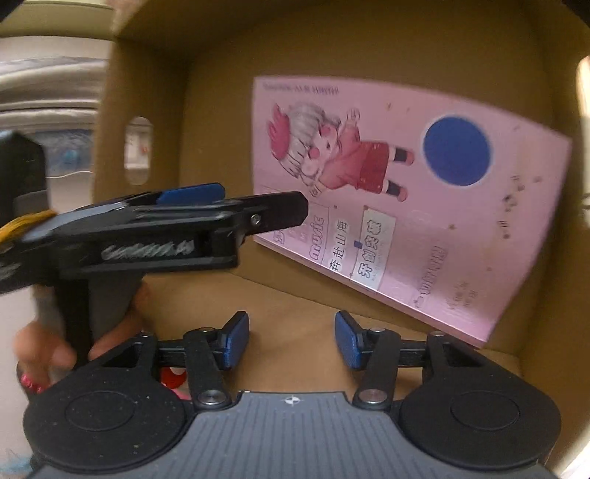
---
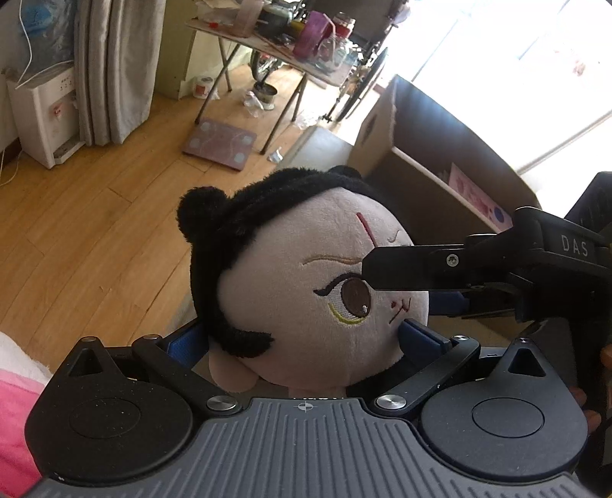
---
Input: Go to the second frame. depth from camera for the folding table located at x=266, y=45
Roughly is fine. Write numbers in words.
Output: Sixty-nine centimetres.
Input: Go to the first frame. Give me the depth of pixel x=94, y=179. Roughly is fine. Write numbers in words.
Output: Twenty-two centimetres.
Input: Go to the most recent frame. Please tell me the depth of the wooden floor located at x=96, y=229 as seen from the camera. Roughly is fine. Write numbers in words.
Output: Sixty-six centimetres.
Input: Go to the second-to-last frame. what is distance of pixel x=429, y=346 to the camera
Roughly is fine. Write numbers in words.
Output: Eight centimetres.
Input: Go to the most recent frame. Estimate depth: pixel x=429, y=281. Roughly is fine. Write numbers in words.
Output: Eleven centimetres.
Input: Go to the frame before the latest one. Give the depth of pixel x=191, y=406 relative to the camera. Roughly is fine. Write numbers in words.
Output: Six centimetres.
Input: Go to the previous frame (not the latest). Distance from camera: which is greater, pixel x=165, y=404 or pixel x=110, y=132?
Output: Pixel x=110, y=132.
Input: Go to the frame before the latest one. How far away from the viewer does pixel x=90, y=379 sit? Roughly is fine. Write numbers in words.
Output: Five centimetres.
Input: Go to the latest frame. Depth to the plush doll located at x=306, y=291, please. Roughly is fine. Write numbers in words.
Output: Twelve centimetres.
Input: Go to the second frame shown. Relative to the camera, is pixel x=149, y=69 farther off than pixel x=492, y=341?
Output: Yes.
